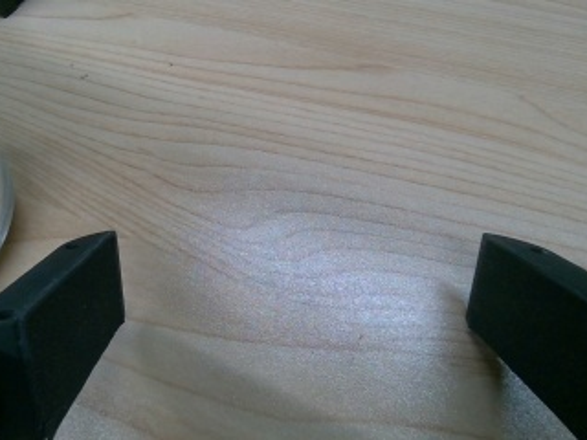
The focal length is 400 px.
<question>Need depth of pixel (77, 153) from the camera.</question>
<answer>9.2 centimetres</answer>
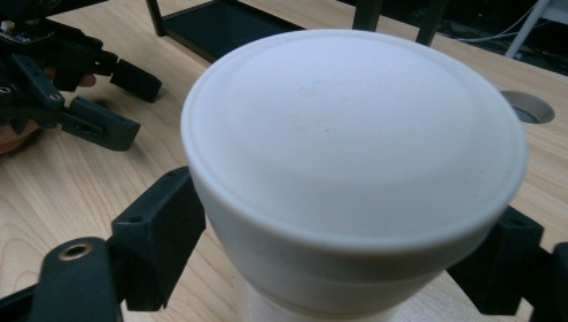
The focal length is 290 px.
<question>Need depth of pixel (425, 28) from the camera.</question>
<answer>22.6 centimetres</answer>
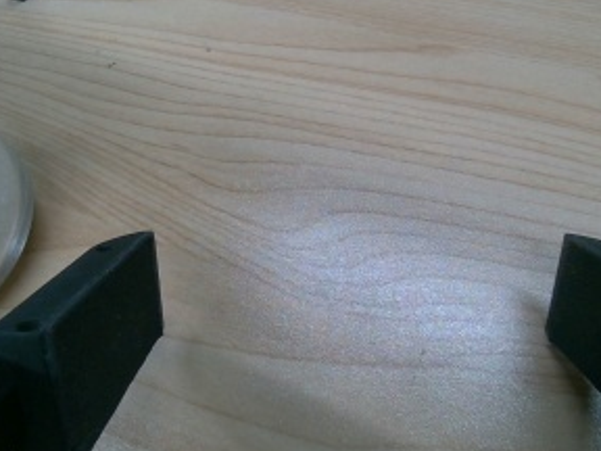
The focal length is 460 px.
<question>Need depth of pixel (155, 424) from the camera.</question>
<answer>7.1 centimetres</answer>
